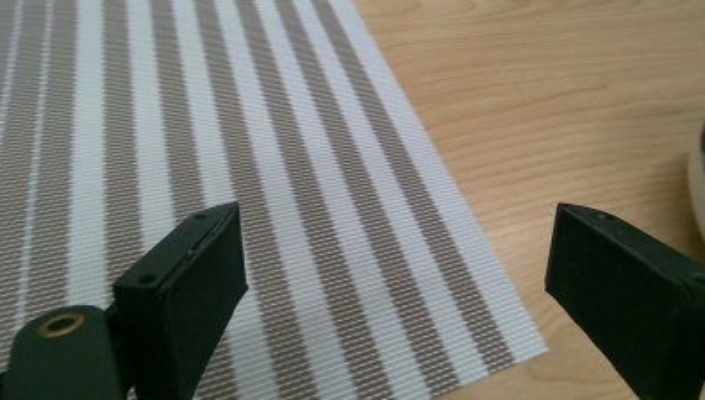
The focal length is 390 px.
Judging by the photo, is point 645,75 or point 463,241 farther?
point 645,75

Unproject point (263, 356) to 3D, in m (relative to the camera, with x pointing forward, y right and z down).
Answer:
(0.121, -0.028, 0.049)

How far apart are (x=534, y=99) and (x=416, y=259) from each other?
0.440ft

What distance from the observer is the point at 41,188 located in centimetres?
14.2

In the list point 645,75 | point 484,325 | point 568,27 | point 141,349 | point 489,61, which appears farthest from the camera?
point 568,27

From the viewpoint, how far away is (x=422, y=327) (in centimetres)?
13.3

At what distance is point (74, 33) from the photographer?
0.188m

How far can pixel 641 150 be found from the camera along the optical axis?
8.19 inches

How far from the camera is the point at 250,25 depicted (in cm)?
21.3

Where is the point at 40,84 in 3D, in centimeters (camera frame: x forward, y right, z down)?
(16.8, -13.5, -5.0)

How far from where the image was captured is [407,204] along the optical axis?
16.2cm

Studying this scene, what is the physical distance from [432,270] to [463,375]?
0.038 m

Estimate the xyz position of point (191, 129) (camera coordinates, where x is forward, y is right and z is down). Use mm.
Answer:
(166, -69, -30)

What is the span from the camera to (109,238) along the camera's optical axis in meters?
0.135

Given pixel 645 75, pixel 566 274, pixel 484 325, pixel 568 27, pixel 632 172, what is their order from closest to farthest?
pixel 566 274 < pixel 484 325 < pixel 632 172 < pixel 645 75 < pixel 568 27

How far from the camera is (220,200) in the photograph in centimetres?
15.0

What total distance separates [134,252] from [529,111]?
20.0 centimetres

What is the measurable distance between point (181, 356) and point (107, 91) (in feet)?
0.494

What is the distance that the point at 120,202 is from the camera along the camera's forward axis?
0.469 ft

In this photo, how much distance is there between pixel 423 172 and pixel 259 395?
109 millimetres

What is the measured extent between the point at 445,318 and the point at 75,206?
13.8cm

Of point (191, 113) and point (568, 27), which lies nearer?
point (191, 113)

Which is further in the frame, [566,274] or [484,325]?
[484,325]
